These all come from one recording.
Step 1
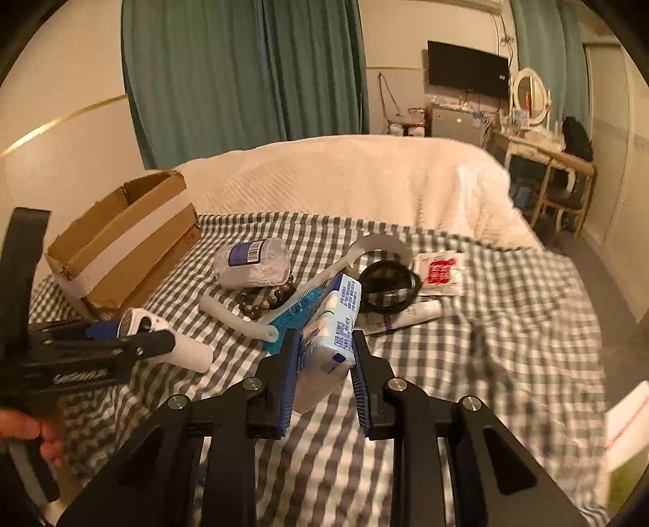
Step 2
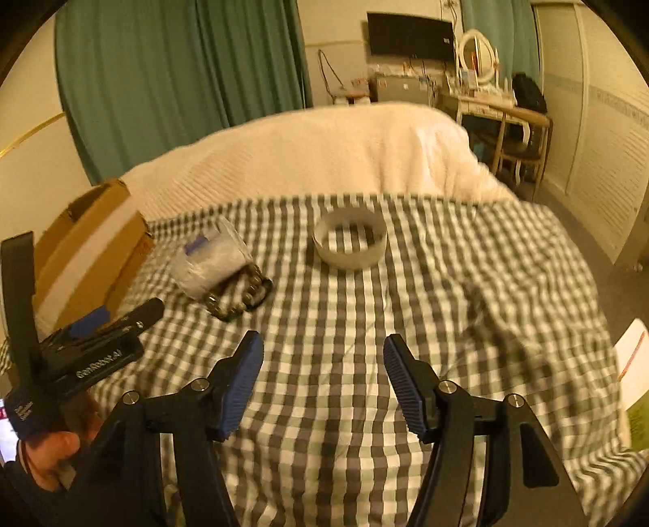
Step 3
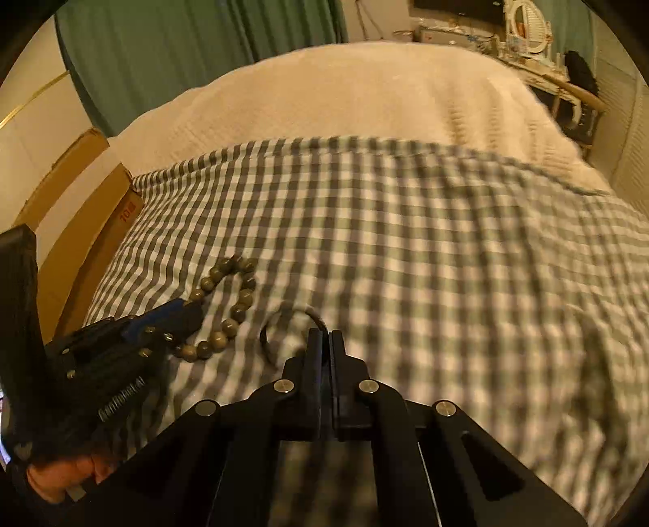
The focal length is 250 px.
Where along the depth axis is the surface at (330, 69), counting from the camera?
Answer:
27.4 centimetres or so.
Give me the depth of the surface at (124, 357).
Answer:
Estimated at 9.0 centimetres.
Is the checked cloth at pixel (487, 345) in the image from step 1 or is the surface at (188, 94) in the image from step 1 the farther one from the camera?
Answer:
That would be the surface at (188, 94) in the image from step 1.
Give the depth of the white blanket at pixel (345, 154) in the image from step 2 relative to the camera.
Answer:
Approximately 40.8 centimetres.
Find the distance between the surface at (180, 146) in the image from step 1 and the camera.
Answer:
Estimated at 115.7 centimetres.
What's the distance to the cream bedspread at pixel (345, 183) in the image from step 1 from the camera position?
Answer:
That's 45.4 centimetres.
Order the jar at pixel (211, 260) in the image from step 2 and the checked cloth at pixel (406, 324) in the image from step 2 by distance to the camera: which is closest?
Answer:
The checked cloth, it seems.
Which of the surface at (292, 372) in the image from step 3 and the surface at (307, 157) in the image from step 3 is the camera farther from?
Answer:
I'd go with the surface at (307, 157) in the image from step 3.
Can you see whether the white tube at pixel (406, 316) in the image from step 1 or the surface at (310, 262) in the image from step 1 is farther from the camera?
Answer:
That's the surface at (310, 262) in the image from step 1.
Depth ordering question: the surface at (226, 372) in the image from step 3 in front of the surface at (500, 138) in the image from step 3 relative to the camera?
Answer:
yes
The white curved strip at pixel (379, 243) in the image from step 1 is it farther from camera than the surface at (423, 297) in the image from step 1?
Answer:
yes
